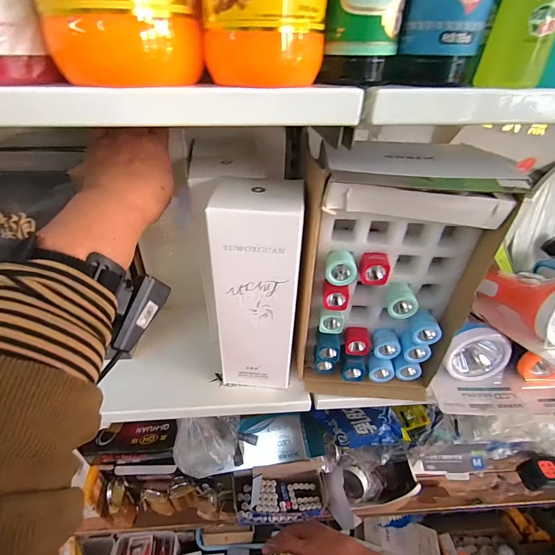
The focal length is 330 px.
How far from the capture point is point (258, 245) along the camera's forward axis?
304 mm

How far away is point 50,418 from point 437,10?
322 millimetres

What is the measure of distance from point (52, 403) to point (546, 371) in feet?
1.712

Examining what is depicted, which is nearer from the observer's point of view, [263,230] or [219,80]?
[219,80]

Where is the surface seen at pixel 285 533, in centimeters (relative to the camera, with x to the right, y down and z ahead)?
(1.1, 37.8, 44.8)

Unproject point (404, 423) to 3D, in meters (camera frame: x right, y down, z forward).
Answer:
(0.226, 0.266, 0.579)

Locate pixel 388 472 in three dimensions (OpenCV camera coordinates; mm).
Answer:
(222, 395, 633)

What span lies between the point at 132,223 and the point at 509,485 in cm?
104.7

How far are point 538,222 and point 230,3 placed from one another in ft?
1.911

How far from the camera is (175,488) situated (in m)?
0.580

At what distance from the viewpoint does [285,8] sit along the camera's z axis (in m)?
0.205

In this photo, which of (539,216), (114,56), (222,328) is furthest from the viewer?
(539,216)

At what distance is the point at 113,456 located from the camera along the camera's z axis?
576 millimetres

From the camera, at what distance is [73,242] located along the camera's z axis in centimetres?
23.6

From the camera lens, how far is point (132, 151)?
309 millimetres

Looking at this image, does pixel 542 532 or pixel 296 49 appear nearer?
pixel 296 49

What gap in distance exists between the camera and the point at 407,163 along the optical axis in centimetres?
32.2

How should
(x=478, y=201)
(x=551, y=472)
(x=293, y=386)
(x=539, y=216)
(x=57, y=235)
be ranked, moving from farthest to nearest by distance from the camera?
(x=551, y=472) > (x=539, y=216) > (x=293, y=386) > (x=478, y=201) > (x=57, y=235)

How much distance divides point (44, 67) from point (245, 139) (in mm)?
268

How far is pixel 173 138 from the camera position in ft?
1.331

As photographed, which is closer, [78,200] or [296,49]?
[296,49]

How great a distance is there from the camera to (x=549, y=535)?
984 millimetres

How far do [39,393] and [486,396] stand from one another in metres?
0.469
